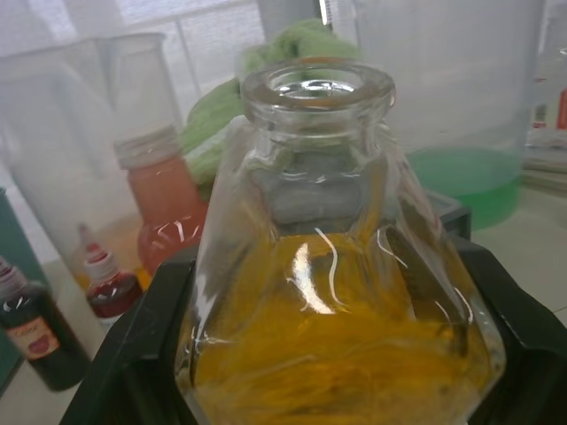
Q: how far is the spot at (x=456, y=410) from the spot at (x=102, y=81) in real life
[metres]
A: About 0.308 m
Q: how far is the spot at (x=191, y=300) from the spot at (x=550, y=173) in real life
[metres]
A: About 0.488 m
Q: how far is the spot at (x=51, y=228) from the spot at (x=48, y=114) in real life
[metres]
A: About 0.102 m
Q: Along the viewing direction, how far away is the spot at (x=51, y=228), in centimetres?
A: About 30.8 cm
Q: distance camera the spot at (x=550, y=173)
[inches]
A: About 16.2 in
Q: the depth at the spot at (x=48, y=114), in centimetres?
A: About 26.8 cm
